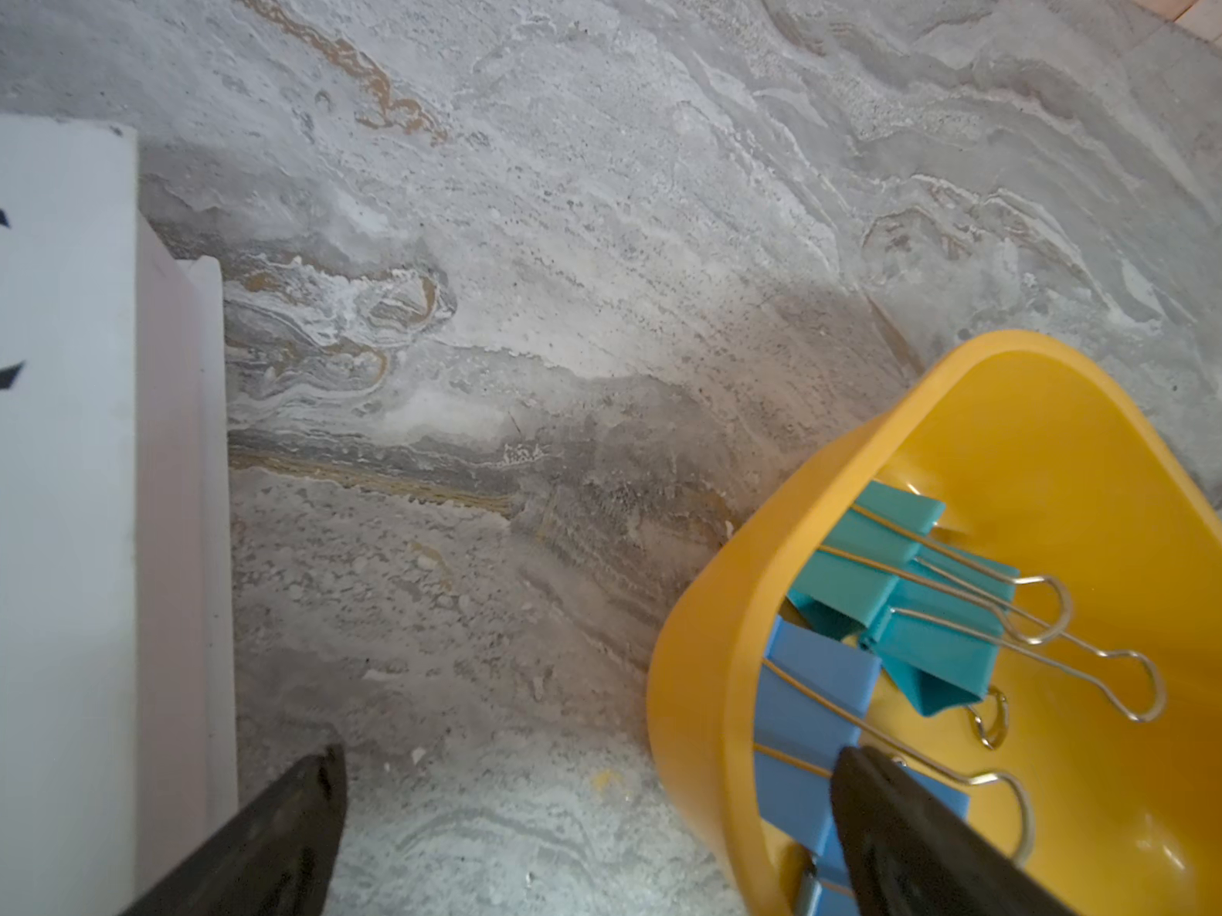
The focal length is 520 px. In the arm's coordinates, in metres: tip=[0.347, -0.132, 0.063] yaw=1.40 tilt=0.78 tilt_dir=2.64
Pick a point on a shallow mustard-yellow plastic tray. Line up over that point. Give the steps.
Shallow mustard-yellow plastic tray: pixel (1186, 809)
Spot straight below the gripper: (538, 714)
Offset right in the image ≈ 0.219 m
Offset up in the image ≈ -0.036 m
Image right, in the arm's axes = (cos(yaw), sin(yaw)) = (cos(1.40), sin(1.40)) = (0.170, 0.985)
Image up, in the arm's axes = (-sin(yaw), cos(yaw)) = (-0.985, 0.170)
Move = offset right × image right + offset up × image up = 0.219 × (0.170, 0.985) + (-0.036) × (-0.985, 0.170) = (0.073, 0.210) m
New position = tip + move = (0.347, -0.132) + (0.073, 0.210) = (0.420, 0.078) m
Distance to move = √(0.073² + 0.210²) = 0.222 m
Lined up already (within 0.02 m)? 0.222 ≥ 0.02, so no
